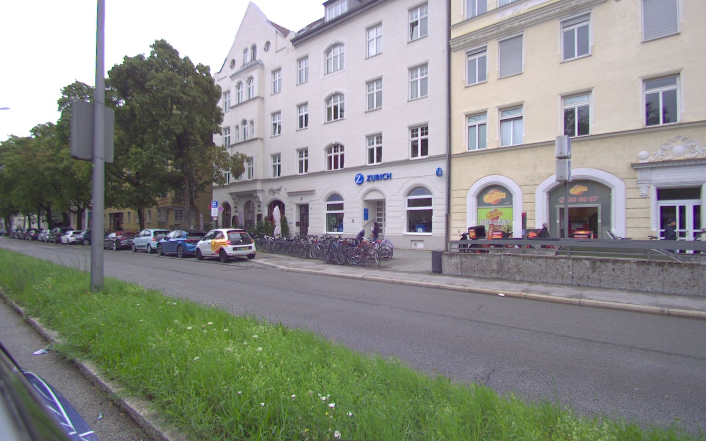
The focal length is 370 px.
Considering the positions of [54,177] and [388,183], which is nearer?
[388,183]

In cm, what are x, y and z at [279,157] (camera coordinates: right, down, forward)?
(-570, -504, 3064)

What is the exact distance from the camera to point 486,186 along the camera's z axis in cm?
1902

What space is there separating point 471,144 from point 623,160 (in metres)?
6.82

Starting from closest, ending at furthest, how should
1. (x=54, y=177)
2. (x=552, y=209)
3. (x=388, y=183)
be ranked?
(x=552, y=209) < (x=388, y=183) < (x=54, y=177)

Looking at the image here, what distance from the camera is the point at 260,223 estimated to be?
28.5 metres

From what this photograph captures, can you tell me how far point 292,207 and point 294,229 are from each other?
66.1 inches

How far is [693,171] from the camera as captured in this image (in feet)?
45.6

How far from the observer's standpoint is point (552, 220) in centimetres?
1733

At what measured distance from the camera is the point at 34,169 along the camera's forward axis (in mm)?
39567

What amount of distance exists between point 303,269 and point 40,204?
187 feet

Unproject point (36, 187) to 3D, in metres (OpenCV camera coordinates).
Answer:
(-36.74, -3.65, 43.32)

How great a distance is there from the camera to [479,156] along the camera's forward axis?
63.2 feet

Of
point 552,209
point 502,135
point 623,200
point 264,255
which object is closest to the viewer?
point 623,200

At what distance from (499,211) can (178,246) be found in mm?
17325

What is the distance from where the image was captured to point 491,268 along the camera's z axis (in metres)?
10.6

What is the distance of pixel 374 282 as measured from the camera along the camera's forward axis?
1105 centimetres

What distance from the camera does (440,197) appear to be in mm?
20693

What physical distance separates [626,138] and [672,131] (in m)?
1.45

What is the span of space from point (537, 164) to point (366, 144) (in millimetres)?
10767

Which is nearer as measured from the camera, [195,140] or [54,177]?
[195,140]

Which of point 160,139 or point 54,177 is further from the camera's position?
point 54,177

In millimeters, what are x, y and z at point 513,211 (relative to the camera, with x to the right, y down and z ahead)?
(8243, -379, 18255)
